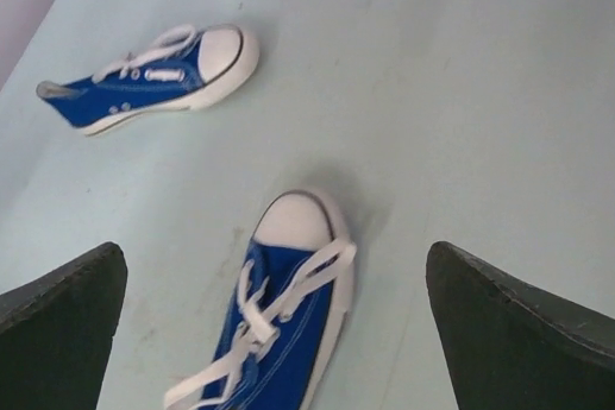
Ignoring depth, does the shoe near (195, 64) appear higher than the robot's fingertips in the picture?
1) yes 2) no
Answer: 1
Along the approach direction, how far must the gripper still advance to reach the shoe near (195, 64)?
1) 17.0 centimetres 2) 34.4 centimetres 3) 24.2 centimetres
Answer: 2
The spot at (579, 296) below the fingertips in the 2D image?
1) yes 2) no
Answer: 1
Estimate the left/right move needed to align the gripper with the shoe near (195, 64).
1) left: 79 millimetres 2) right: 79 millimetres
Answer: 1
